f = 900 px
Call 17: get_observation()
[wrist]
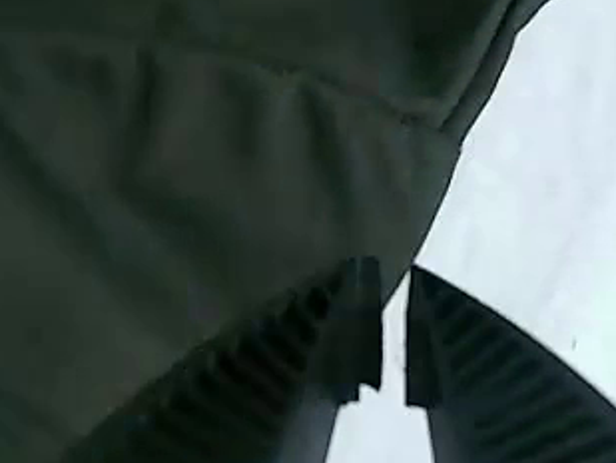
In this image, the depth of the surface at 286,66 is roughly 21.6 centimeters.
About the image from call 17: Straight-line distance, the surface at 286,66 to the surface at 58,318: 7.8 centimeters.
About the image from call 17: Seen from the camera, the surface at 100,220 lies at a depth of 21.8 centimeters.
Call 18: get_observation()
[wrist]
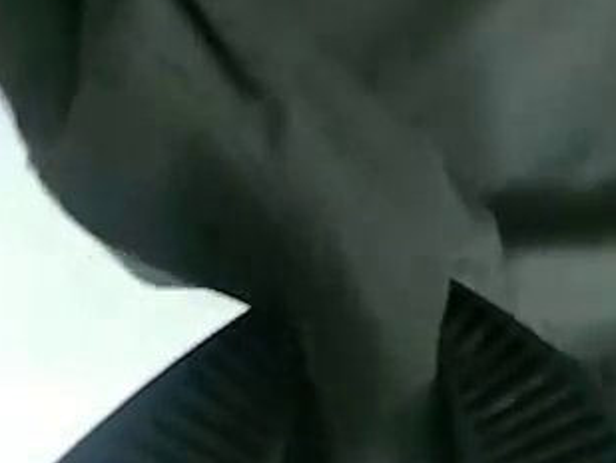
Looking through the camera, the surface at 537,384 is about 10.2 centimeters away.
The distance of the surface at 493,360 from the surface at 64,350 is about 10.1 centimeters.
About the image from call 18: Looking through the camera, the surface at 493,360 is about 10.8 centimeters away.
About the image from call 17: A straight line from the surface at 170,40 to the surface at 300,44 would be 3.0 centimeters long.
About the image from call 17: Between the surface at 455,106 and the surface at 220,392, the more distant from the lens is the surface at 455,106.
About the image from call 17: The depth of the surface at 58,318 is 22.0 centimeters.
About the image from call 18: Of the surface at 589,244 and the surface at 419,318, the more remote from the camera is the surface at 589,244.
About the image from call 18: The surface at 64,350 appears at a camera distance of 18.3 centimeters.
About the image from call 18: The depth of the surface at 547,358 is 10.6 centimeters.
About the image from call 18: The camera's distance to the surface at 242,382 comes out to 10.7 centimeters.
